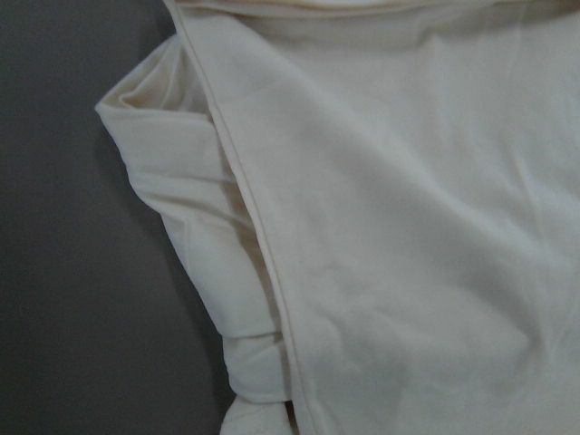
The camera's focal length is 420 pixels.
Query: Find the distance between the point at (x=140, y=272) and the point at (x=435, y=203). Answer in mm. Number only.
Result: 133
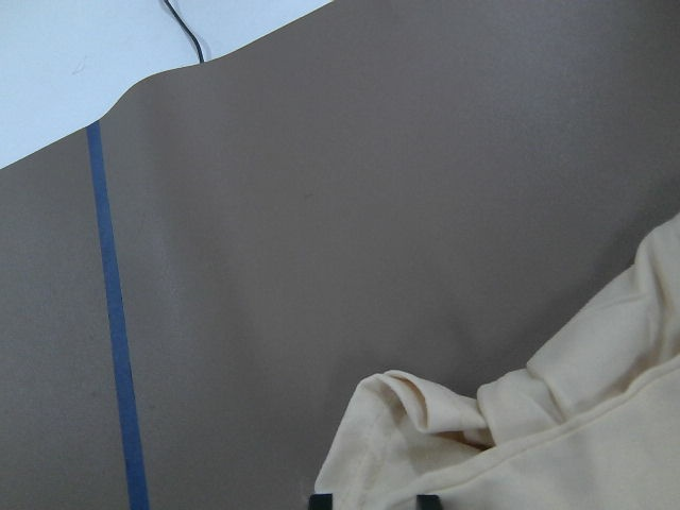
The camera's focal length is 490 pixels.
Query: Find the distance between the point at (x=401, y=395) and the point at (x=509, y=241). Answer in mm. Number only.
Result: 88
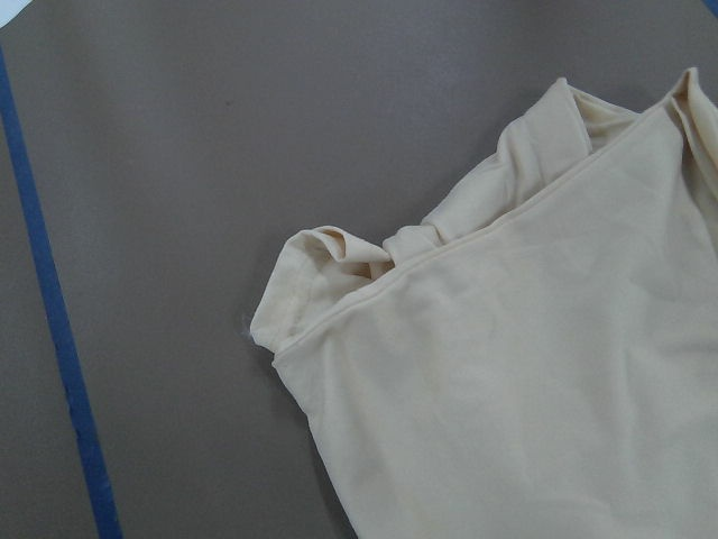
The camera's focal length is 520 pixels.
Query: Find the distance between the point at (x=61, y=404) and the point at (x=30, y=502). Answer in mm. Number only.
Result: 44
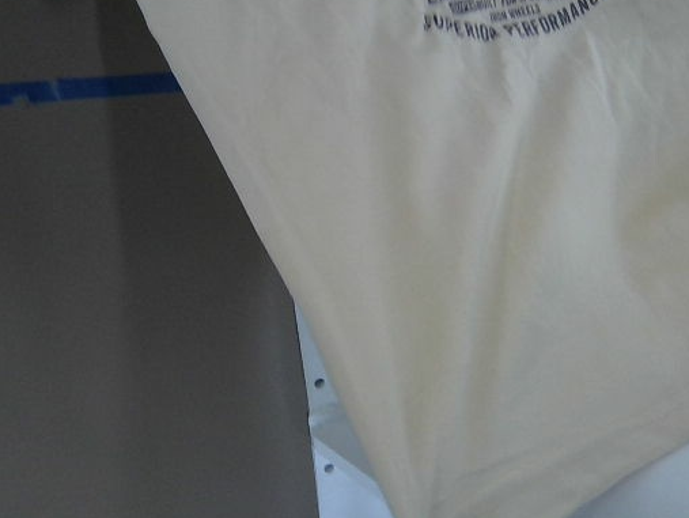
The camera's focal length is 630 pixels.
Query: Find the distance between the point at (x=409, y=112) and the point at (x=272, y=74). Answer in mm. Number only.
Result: 66
